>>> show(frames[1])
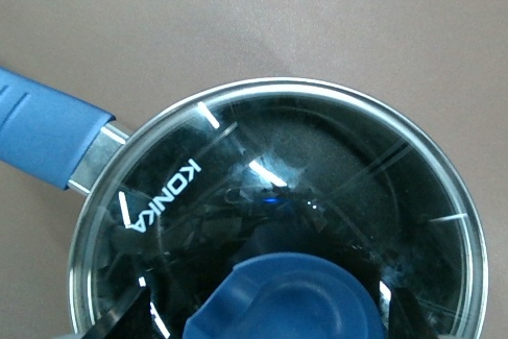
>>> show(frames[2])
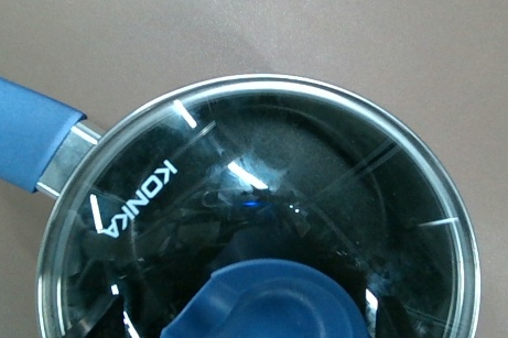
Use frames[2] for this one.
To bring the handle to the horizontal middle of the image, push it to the right.
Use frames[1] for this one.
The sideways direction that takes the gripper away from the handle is right.
